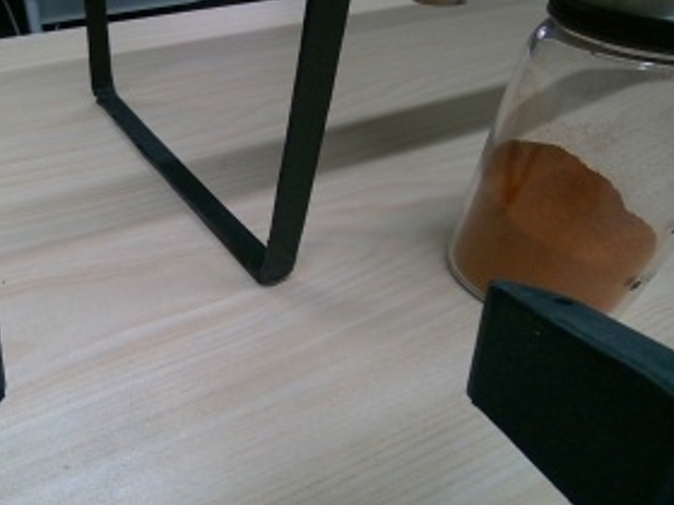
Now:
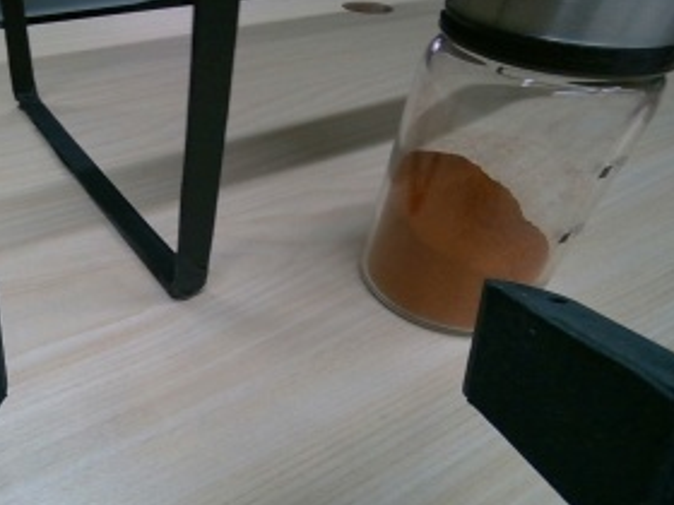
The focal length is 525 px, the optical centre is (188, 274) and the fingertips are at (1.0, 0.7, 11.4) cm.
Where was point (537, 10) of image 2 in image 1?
out of view
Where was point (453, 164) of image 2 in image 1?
[550, 154]
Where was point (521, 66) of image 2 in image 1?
[643, 49]
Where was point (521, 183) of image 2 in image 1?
[623, 174]
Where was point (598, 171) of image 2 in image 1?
out of view
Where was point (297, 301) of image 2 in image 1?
[384, 290]
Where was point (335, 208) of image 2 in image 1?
[419, 199]
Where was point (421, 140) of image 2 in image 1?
[518, 130]
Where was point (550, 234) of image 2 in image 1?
[658, 225]
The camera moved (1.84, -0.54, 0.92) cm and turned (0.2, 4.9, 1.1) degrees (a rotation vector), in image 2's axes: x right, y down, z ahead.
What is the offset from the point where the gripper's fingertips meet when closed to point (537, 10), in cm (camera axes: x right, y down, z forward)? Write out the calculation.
Match in image 1: out of view, so can't triangulate
Estimated depth ≈ 15.3 cm
Right of the camera ≈ 10.3 cm
Down from the camera ≈ -7.8 cm
From the fingertips = (right, down, depth) - fingertips = (10.3, -7.8, 15.3) - (1.0, 0.7, 11.4) = (9.3, -8.5, 3.9) cm
Is that point where the fingertips would close? no
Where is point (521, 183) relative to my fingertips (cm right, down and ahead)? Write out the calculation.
Match in image 1: (623, 174)
Lens distortion: small, but the point shifts too little to triangulate reliably
Estimated depth ≈ 17.6 cm
Right of the camera = (x - centre x) × depth / focal length = (521 - 188) × 17.6 / 525 = 11.2 cm
Down from the camera = (y - centre y) × depth / focal length = (183 - 274) × 17.6 / 525 = -3.1 cm
From the fingertips = (right, down, depth) - fingertips = (11.2, -3.1, 17.6) - (1.0, 0.7, 11.4) = (10.2, -3.8, 6.2) cm
Is that point where the fingertips would close? no
